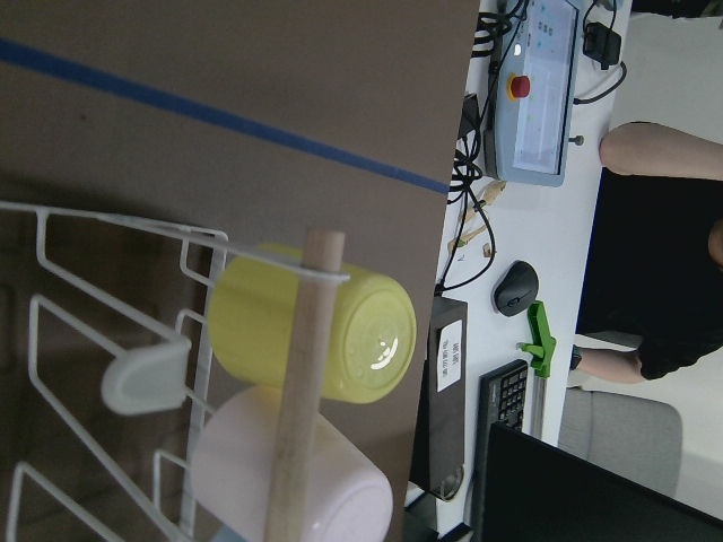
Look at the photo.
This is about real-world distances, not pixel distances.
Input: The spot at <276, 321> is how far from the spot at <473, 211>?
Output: Roughly 56.1 cm.
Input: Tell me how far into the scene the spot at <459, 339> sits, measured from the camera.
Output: Roughly 65.0 cm.
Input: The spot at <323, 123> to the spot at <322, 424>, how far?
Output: Roughly 22.7 cm.
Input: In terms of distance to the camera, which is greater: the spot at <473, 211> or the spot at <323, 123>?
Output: The spot at <473, 211>.
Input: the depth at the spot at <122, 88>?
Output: Roughly 28.5 cm.
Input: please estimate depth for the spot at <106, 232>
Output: Roughly 28.8 cm.
